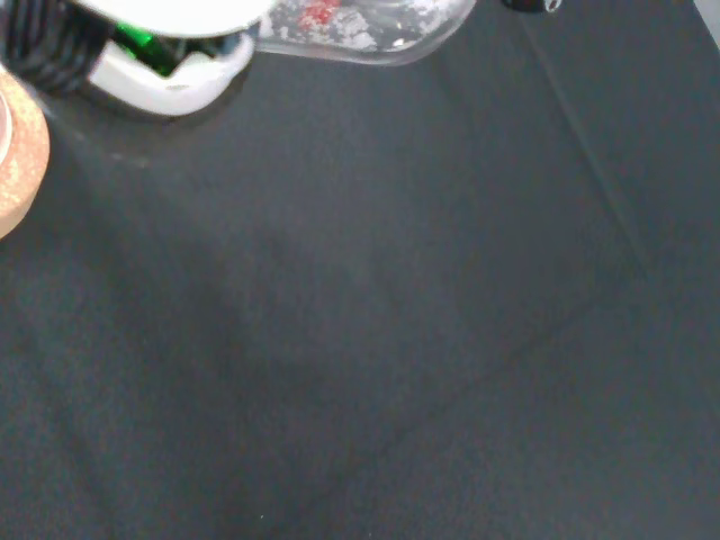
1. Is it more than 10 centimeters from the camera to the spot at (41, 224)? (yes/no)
Yes.
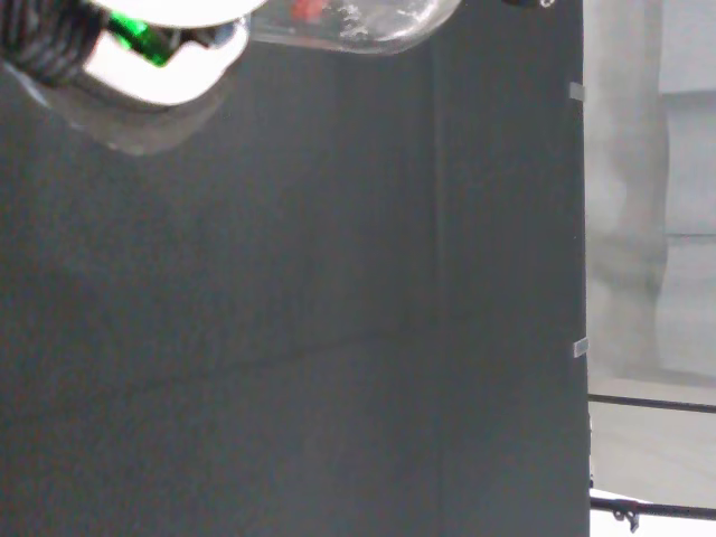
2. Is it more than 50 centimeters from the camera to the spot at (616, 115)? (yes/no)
Yes.
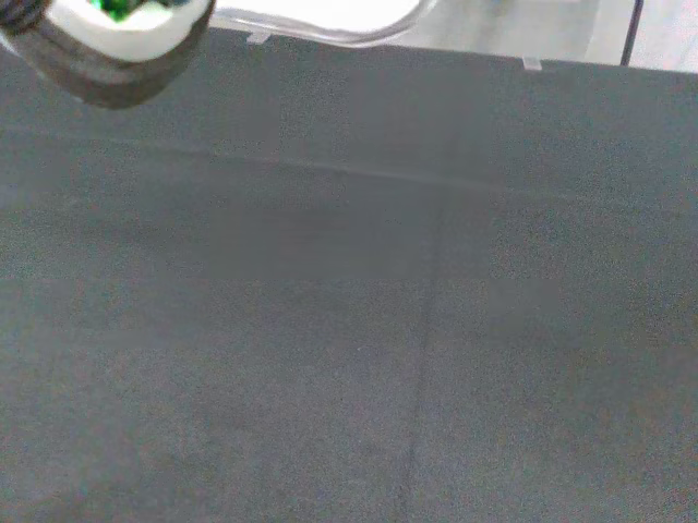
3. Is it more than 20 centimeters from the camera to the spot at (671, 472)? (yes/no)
Yes.
